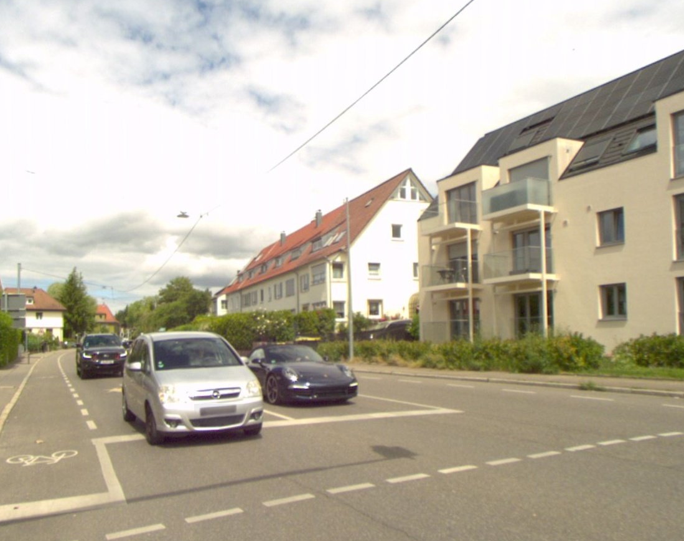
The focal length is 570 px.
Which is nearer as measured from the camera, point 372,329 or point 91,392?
point 91,392

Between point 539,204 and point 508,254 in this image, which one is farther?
point 508,254

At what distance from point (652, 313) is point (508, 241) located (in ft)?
22.5

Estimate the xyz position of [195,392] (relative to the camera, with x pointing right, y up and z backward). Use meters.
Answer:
(-2.01, -1.66, -7.37)

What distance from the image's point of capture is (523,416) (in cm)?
1094

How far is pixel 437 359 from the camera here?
22928 millimetres

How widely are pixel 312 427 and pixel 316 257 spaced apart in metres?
38.9

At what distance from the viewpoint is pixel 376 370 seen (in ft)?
75.6

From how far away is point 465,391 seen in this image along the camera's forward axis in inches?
620

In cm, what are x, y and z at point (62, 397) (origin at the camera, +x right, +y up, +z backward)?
(-808, -364, -1509)

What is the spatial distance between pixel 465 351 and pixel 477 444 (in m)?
14.6

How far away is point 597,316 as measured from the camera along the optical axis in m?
22.8

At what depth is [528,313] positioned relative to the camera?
25576mm

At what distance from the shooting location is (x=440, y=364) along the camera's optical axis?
73.7ft

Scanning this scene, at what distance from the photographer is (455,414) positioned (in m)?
11.2

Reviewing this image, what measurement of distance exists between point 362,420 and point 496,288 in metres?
17.8

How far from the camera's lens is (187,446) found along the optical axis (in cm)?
785

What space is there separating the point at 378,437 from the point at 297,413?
3091 millimetres

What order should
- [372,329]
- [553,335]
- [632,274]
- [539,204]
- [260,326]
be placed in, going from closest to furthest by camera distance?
[553,335]
[632,274]
[539,204]
[260,326]
[372,329]

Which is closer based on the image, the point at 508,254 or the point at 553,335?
the point at 553,335

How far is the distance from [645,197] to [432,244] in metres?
9.71

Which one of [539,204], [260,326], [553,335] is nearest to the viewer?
[553,335]

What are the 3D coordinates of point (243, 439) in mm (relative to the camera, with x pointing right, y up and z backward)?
(-1541, -2595, -8365)
